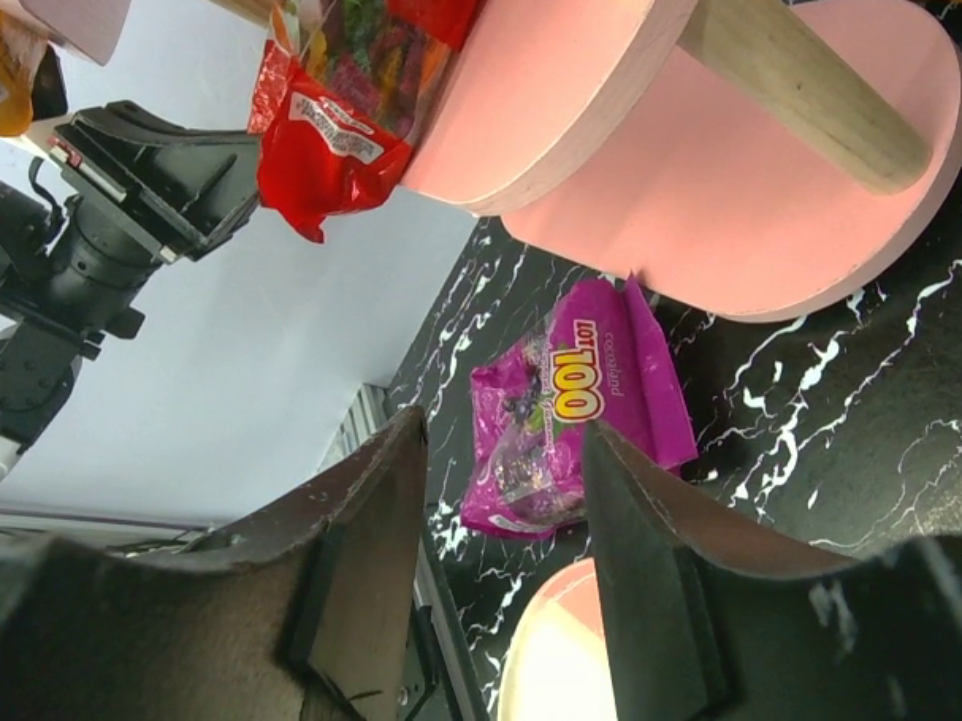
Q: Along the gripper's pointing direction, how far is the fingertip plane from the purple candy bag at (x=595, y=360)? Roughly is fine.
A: 15 cm.
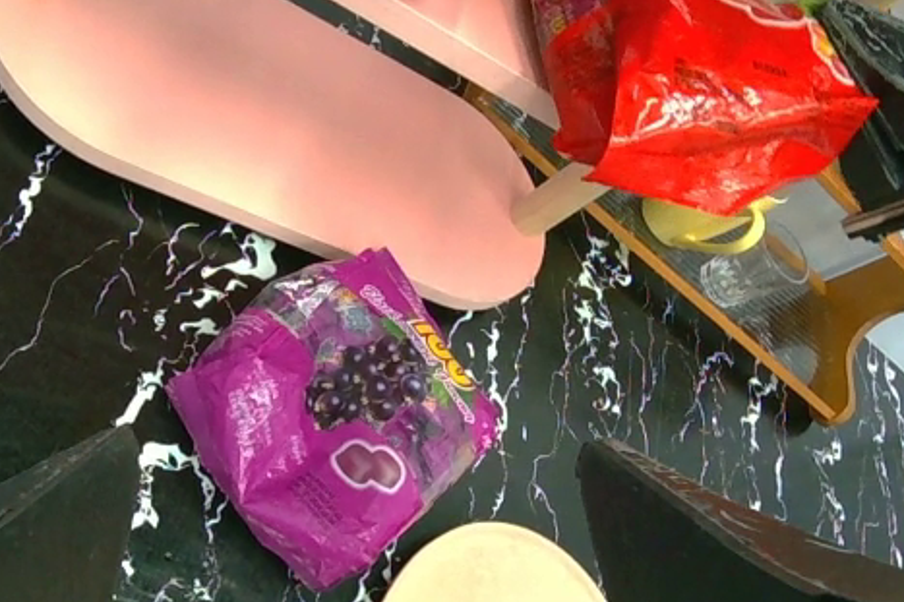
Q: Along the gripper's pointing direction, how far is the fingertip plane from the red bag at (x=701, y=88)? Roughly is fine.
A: 17 cm.
